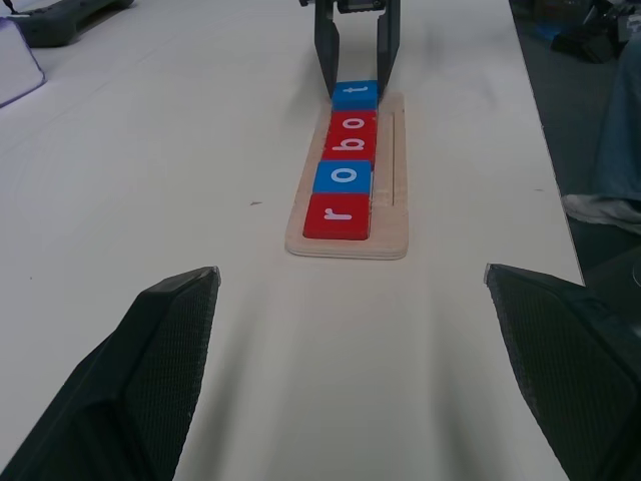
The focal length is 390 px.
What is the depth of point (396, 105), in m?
0.280
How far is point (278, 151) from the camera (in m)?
0.250
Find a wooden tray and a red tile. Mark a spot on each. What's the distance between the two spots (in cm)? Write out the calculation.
Wooden tray: pixel (388, 241), depth: about 18.8 cm
Red tile: pixel (337, 215), depth: about 19.5 cm
Gap across the image: about 2.7 cm
Depth gap = 19.5 - 18.8 = 0.7 cm
Distance = sqrt(gap across the image^2 + depth gap^2) = sqrt(2.7^2 + 0.7^2) = 2.8 cm
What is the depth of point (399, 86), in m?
0.300
